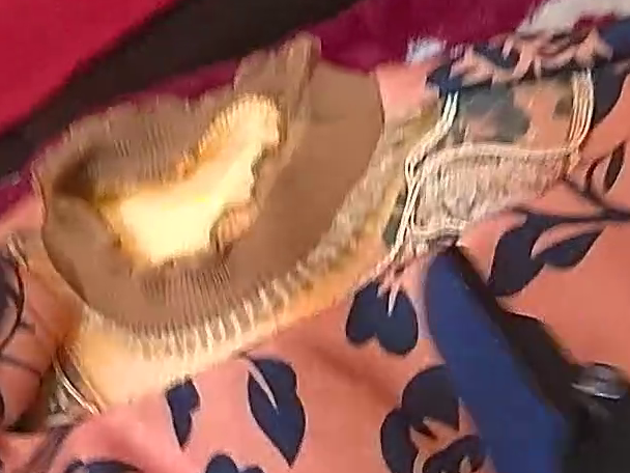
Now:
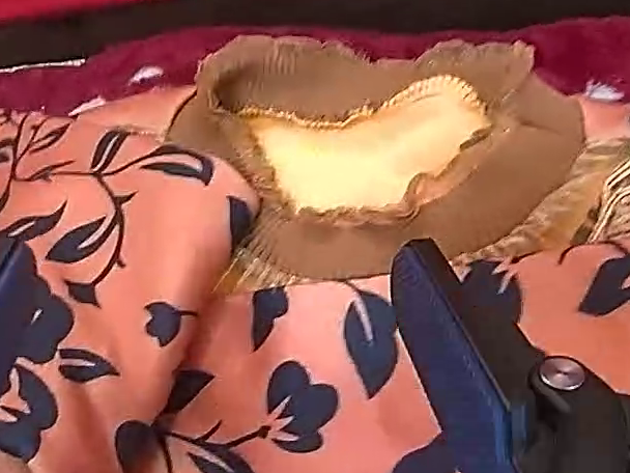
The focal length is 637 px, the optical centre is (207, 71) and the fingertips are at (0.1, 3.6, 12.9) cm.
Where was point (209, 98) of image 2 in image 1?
[51, 193]
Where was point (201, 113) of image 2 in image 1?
[53, 209]
